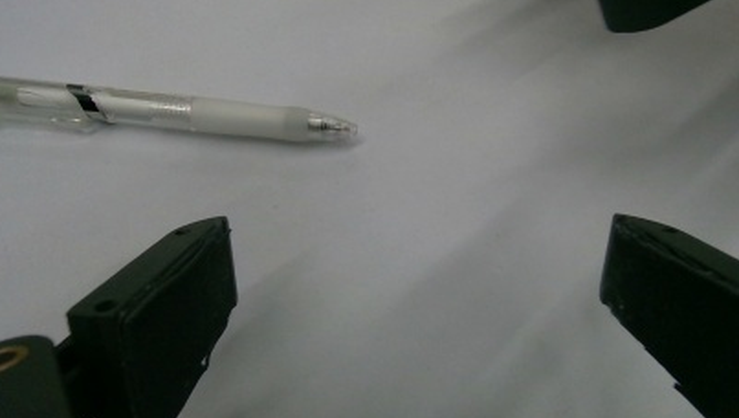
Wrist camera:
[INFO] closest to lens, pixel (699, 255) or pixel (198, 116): pixel (699, 255)
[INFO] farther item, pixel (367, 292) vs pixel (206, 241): pixel (367, 292)
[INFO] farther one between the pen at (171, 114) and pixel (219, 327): the pen at (171, 114)
